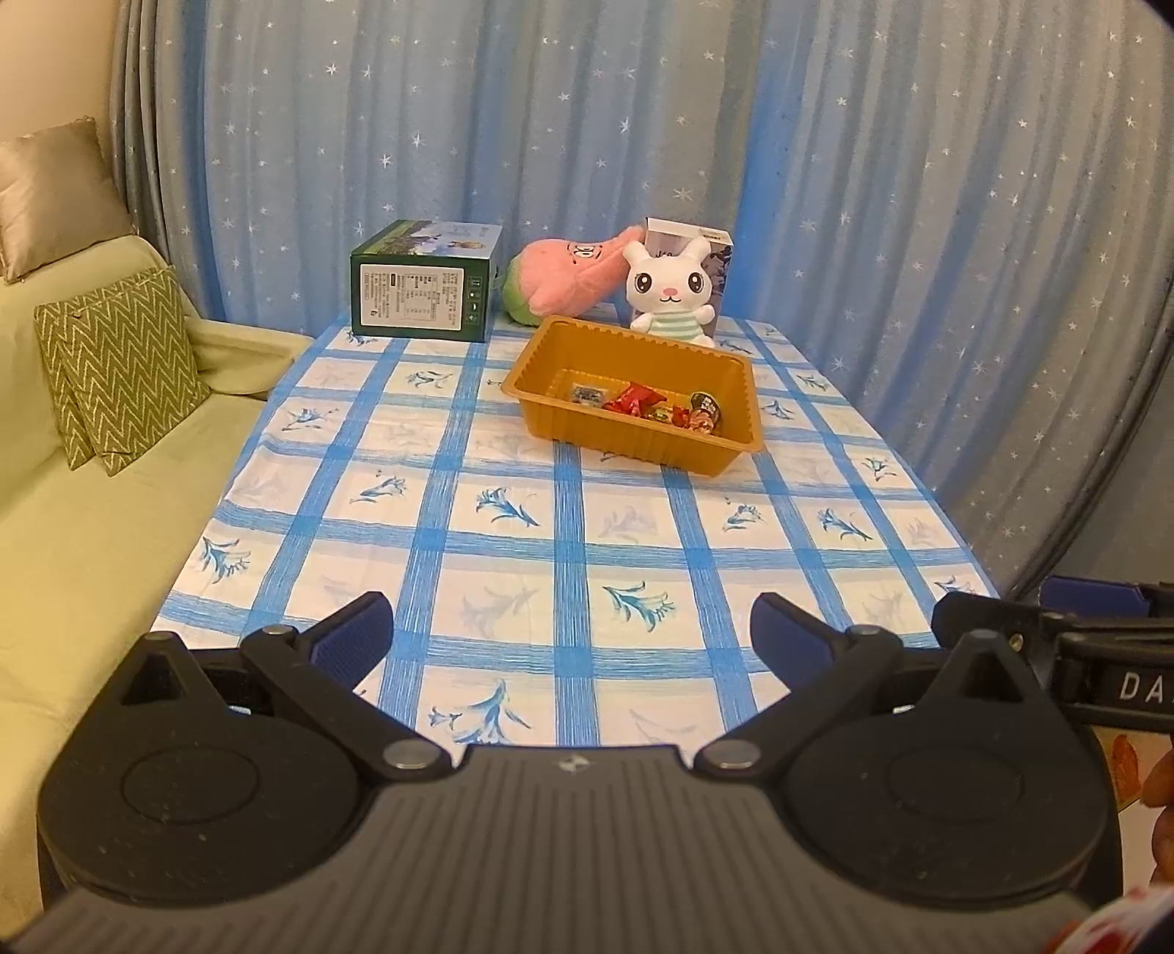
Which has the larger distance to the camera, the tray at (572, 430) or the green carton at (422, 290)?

Depth comparison of the tray at (572, 430) and the green carton at (422, 290): the farther is the green carton.

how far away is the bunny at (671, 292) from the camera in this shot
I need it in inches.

The depth of the bunny at (671, 292) is 29.0 in.

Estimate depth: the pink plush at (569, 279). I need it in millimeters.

The pink plush at (569, 279) is at a depth of 793 mm.

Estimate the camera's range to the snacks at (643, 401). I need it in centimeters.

In camera coordinates, the snacks at (643, 401) has a depth of 63.9 cm.

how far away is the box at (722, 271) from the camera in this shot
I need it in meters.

The estimated depth of the box at (722, 271) from the camera is 0.791 m.

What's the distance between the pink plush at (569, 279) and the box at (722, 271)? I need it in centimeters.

The direct distance between the pink plush at (569, 279) and the box at (722, 271) works out to 23.8 cm.

